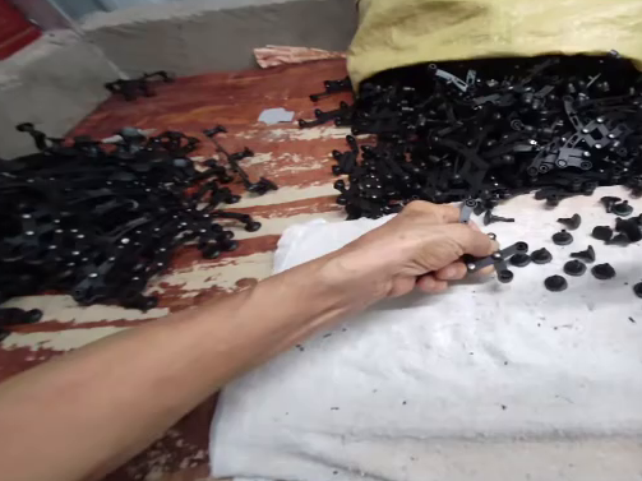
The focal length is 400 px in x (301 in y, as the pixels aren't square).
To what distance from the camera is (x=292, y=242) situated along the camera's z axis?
38.1cm

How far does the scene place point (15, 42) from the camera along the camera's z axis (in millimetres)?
756

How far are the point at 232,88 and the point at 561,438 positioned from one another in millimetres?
764

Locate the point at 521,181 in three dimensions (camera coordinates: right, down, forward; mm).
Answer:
(173, -68, 314)

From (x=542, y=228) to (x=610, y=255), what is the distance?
5.9 cm

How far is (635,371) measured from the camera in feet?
0.656

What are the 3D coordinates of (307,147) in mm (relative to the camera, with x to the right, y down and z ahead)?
(-15, -157, 524)

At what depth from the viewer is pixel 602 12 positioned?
28.7cm

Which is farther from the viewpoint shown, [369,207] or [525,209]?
[369,207]

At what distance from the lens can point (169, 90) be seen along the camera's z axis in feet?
2.547

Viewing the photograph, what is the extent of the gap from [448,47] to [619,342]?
39.3 cm

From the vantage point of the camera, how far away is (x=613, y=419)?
19.4 cm

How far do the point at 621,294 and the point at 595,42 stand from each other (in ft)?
0.986

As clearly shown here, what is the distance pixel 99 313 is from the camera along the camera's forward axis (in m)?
0.428

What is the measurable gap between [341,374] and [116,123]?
664 millimetres

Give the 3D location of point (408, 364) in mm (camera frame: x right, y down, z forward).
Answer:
(57, 108, 264)

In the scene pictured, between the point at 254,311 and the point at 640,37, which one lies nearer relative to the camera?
the point at 254,311

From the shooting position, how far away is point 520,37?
0.323 m

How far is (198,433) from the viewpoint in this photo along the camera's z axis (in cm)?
31.0

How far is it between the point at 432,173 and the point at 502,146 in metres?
0.073
